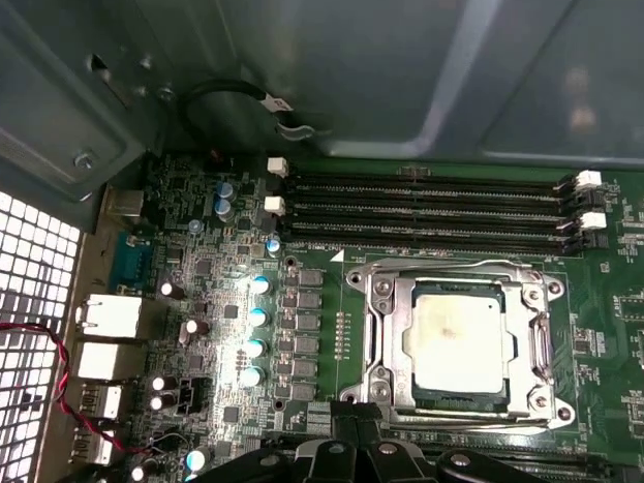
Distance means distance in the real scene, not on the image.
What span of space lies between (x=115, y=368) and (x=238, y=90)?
0.123 metres

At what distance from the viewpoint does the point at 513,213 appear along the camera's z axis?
0.656ft

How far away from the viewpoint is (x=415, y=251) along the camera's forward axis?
0.199 metres

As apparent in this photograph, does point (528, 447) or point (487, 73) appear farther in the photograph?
point (528, 447)

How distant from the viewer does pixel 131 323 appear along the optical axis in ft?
0.548

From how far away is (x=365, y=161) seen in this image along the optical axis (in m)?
0.213

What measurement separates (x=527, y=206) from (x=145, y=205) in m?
0.184

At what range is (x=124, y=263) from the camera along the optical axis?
0.194 metres

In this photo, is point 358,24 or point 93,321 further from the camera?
point 93,321

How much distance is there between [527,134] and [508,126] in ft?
0.040

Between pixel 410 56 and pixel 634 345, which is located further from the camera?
pixel 634 345

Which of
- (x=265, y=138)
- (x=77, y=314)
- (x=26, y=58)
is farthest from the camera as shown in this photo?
(x=265, y=138)

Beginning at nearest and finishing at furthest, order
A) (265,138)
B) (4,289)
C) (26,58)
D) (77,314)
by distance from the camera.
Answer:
(26,58) < (4,289) < (77,314) < (265,138)

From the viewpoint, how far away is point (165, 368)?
18.9 cm

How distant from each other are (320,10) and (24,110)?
9.4 cm

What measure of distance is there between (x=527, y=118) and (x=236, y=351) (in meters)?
0.165

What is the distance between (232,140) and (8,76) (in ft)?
0.340

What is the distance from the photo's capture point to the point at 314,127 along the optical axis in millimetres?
197

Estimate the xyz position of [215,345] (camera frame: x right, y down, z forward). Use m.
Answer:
(-0.050, 0.049, 0.192)

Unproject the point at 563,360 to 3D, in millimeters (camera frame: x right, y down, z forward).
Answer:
(110, 54, 184)

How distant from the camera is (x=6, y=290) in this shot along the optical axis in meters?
0.134

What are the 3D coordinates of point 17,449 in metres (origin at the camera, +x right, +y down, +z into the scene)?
(-0.107, 0.073, 0.142)

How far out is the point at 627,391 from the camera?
0.179 meters
